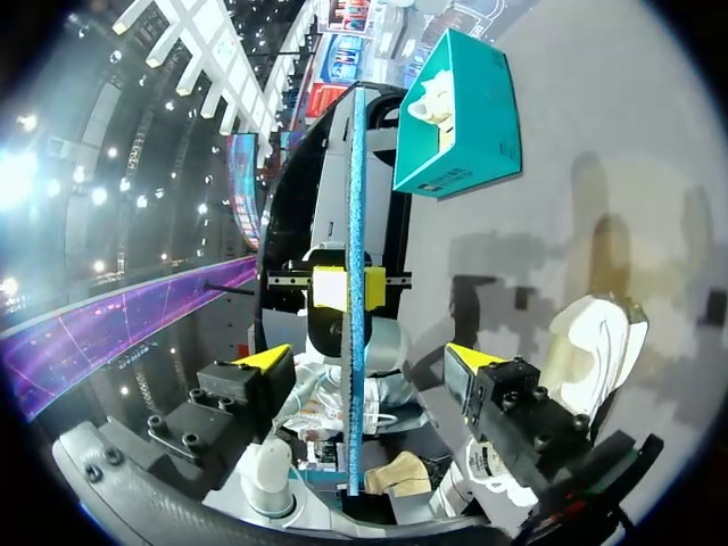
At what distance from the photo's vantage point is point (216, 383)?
58 millimetres

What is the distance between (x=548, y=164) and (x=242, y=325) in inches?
288.46

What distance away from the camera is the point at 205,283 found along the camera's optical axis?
17.905ft

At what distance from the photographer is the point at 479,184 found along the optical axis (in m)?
0.467

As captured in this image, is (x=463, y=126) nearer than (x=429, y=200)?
Yes

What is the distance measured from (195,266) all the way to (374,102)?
5967 mm

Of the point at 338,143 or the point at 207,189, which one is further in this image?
the point at 207,189

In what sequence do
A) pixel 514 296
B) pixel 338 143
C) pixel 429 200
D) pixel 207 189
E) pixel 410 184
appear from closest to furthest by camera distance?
1. pixel 514 296
2. pixel 410 184
3. pixel 429 200
4. pixel 338 143
5. pixel 207 189

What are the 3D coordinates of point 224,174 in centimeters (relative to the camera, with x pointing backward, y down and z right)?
(-571.9, -251.6, -414.5)

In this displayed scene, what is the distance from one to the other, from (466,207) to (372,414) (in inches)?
49.53

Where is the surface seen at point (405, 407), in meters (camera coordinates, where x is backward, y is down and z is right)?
(-1.278, 0.895, 0.224)

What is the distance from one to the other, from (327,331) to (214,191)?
7.116 m

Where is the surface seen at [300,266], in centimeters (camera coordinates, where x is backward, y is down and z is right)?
(-23.2, 0.4, -6.7)

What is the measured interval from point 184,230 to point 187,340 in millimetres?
3034

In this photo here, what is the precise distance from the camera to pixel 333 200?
2499 mm

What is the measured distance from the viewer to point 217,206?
579.7 centimetres

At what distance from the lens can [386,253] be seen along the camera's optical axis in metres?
2.704

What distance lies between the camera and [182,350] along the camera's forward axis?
485.8cm

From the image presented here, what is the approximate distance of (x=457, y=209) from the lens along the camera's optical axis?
0.563 meters

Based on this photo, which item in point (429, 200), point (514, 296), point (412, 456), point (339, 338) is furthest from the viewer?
point (412, 456)

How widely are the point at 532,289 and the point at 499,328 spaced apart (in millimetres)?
102

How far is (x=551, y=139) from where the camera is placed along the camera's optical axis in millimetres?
252

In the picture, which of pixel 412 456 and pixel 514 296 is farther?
pixel 412 456
